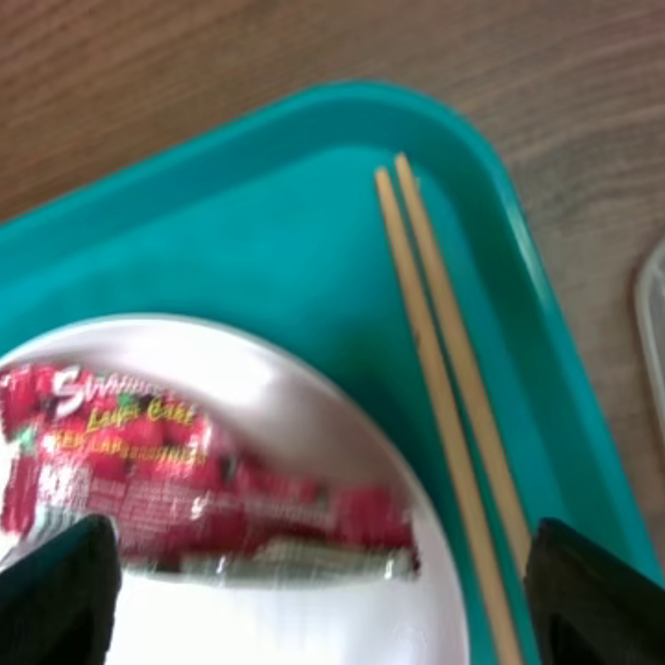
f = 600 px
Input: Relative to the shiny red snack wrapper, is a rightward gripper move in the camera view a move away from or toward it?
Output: Away from
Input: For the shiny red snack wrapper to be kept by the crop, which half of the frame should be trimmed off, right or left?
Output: Right
